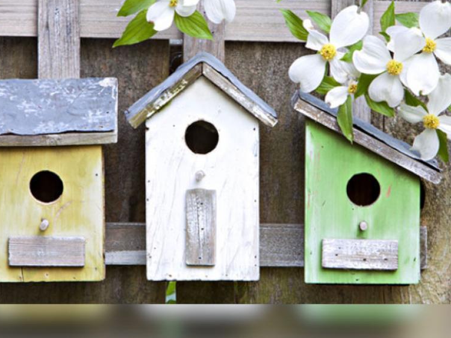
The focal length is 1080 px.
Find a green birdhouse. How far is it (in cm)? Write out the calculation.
Position in the image: (360, 201)
Edge pixels: (317, 98), (380, 282)
Size in the image = √((380 − 317)² + (282 − 98)²) = 194 px
Physical size ≈ 20.2 cm
Distance from the camera = focal length × physical size ÷ size in the image = 1080 × 20.2 ÷ 194 = 112.5 cm
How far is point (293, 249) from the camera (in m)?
1.179
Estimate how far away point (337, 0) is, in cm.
118.6
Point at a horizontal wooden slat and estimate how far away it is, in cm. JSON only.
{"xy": [135, 243], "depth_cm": 117.9}
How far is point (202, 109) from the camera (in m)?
1.113
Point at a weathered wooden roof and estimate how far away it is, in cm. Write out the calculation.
Position in the image: (189, 78)
Edge pixels: (124, 111), (271, 108)
Size in the image = √((271 − 124)² + (111 − 108)²) = 147 px
Physical size ≈ 15.0 cm
Distance from the camera = focal length × physical size ÷ size in the image = 1080 × 15.0 ÷ 147 = 110.2 cm
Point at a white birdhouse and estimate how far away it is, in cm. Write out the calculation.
Position in the image: (202, 174)
Edge pixels: (202, 53), (203, 279)
Size in the image = √((203 − 202)² + (279 − 53)²) = 226 px
Physical size ≈ 23.2 cm
Distance from the camera = focal length × physical size ÷ size in the image = 1080 × 23.2 ÷ 226 = 110.9 cm
